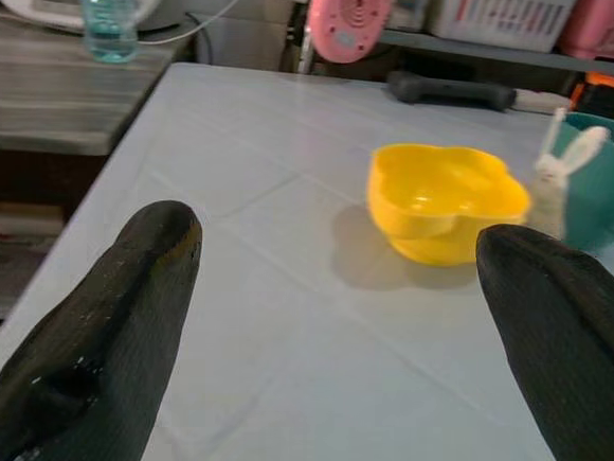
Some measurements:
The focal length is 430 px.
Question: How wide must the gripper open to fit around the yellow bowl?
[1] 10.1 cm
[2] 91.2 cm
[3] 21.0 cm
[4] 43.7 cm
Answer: 1

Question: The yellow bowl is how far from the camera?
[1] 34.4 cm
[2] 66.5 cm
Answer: 1

